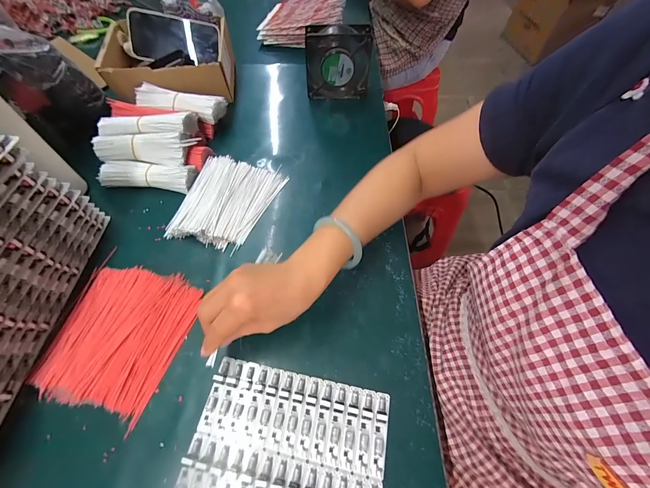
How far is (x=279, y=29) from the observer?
0.663 m

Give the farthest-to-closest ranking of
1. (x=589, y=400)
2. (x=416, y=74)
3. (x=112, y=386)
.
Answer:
(x=416, y=74) > (x=112, y=386) > (x=589, y=400)

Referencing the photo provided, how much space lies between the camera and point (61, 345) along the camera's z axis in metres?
0.326

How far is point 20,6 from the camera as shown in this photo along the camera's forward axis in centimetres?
67.8

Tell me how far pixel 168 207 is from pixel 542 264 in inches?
18.98

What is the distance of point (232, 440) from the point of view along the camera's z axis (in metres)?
0.292

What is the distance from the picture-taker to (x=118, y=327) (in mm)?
333

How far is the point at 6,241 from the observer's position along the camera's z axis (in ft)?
0.987

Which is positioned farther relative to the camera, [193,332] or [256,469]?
[193,332]

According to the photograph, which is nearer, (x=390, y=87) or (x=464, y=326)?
(x=464, y=326)

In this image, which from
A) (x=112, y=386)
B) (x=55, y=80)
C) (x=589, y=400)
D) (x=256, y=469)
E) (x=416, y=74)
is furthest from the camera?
(x=416, y=74)

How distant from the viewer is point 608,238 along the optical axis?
7.33 inches

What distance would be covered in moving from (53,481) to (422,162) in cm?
50.6

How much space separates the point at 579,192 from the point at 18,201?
1.703 ft

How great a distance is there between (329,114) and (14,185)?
0.511m

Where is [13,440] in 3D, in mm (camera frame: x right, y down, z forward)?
(-320, 201, 292)

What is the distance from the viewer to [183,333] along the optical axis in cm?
34.8

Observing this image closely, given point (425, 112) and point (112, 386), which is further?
point (425, 112)

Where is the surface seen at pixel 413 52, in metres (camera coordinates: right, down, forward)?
(0.299, -0.642, 0.959)

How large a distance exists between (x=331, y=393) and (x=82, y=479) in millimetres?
253

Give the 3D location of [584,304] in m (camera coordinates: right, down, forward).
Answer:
(0.175, 0.041, 0.192)

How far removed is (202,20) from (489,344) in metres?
0.695

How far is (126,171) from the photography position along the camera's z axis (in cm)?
45.2
